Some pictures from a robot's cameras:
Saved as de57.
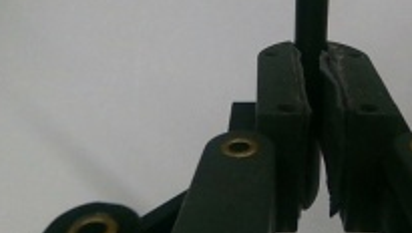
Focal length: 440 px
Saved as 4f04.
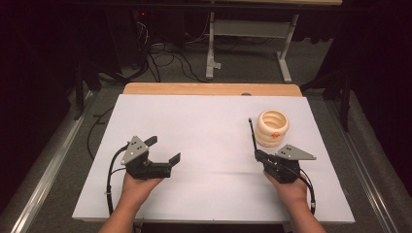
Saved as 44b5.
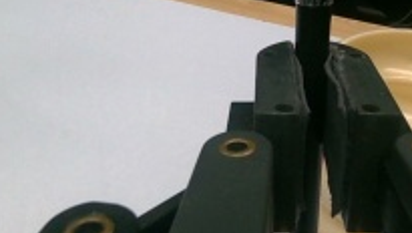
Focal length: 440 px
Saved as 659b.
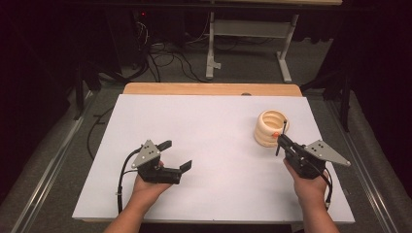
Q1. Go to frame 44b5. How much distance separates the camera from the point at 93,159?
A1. about 0.305 m

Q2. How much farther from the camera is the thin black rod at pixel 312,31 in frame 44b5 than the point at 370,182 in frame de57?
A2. 0.020 m

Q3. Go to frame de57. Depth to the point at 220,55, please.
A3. about 0.216 m

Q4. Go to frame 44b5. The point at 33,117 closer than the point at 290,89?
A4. no

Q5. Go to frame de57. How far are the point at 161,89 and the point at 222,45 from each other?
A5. about 0.039 m

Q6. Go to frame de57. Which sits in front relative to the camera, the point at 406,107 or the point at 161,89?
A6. the point at 406,107

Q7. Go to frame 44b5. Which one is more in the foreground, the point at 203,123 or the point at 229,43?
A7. the point at 203,123

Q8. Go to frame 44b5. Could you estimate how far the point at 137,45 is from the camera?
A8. about 0.440 m

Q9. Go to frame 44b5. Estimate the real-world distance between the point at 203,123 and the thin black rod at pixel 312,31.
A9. about 0.233 m

